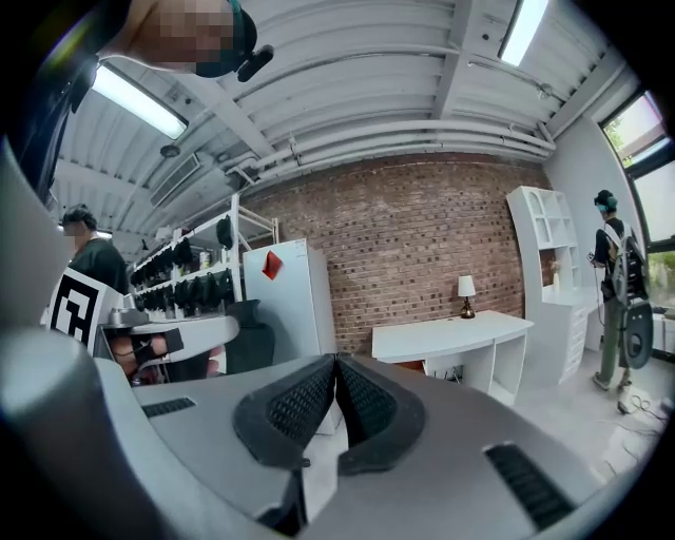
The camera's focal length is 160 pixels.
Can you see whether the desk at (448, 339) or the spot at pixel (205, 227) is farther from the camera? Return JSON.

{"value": "spot at pixel (205, 227)"}

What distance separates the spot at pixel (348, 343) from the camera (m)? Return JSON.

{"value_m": 1.517}

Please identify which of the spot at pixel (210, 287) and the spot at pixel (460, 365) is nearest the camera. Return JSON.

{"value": "spot at pixel (210, 287)"}

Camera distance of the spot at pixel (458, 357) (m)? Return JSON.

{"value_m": 1.174}

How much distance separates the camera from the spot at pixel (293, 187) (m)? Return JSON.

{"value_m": 1.694}

